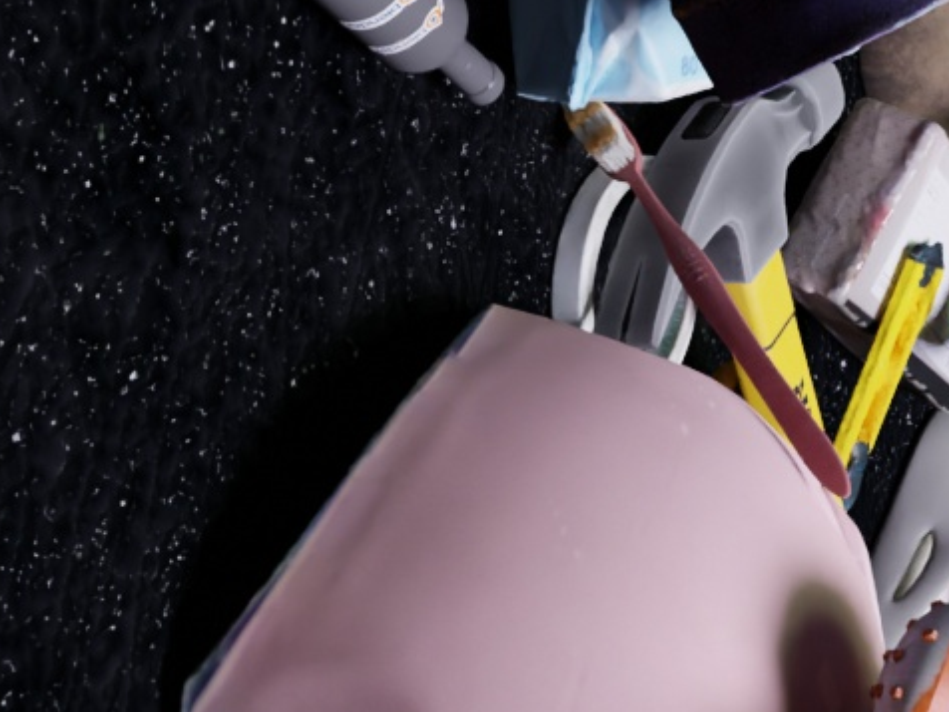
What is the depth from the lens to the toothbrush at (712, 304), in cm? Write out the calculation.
Edge pixels: (582, 106), (850, 487)
Real size across the view ≈ 14.6 cm
Size in pixels = sqrt((850 - 582)^2 + (487 - 106)^2) = 466 px
Focal length ≈ 1830 px
Distance = focal length * real size / size in pixels = 1830 * 14.6 / 466 = 57.3 cm
